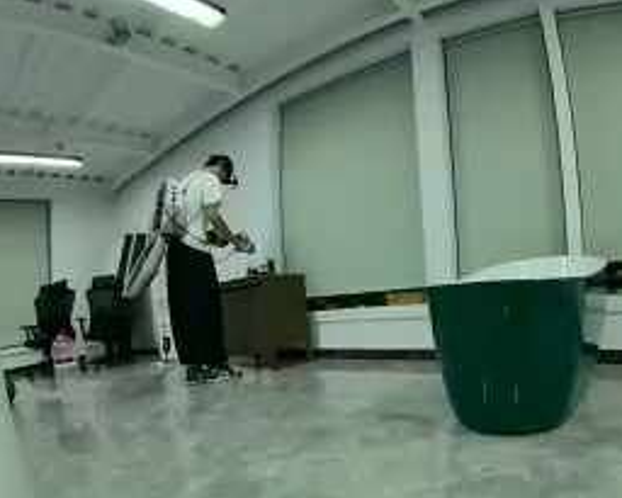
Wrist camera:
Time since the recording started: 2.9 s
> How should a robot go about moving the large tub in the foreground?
It should push it slowly from low down or get help lifting it, as it looks bulky and its glossy surface could be scratched.
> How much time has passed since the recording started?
2.9 seconds have passed since the recording started.
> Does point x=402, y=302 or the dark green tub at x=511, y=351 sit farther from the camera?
Point x=402, y=302
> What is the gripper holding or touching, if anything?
Nothing that can be seen
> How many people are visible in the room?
There is one person visible.
